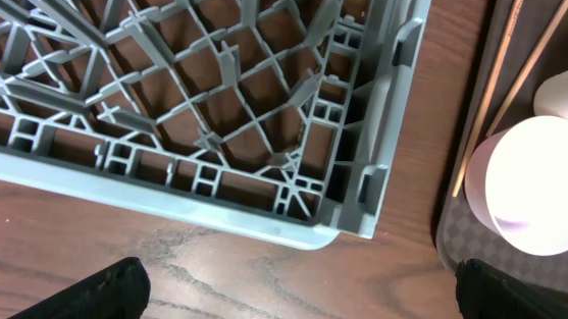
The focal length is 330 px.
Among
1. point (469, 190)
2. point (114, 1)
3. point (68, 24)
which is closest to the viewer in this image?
point (68, 24)

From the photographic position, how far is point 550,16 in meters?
0.320

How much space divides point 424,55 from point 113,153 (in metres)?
0.287

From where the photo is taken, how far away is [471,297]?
0.285ft

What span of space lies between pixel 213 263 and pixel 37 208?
14.5 centimetres

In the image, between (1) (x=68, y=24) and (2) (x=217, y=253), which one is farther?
(2) (x=217, y=253)

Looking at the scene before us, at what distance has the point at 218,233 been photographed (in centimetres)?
28.6

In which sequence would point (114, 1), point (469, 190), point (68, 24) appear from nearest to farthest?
point (68, 24), point (114, 1), point (469, 190)

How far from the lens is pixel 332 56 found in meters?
0.290

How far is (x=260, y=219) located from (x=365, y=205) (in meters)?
0.089

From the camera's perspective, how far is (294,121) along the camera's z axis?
0.289m

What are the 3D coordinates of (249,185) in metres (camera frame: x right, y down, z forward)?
(-0.029, 0.022, 0.283)

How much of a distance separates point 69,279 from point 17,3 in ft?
0.714

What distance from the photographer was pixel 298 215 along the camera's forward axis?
0.283 metres

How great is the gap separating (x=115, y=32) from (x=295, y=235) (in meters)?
0.212

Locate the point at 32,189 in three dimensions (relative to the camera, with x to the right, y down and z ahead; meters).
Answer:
(-0.198, 0.023, 0.269)

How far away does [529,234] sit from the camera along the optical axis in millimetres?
284

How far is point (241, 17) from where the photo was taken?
261mm

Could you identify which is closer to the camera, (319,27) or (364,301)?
(319,27)

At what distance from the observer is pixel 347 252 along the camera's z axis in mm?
299

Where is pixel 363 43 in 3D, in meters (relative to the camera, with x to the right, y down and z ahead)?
(0.069, -0.100, 0.282)

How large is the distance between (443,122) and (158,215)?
0.272m
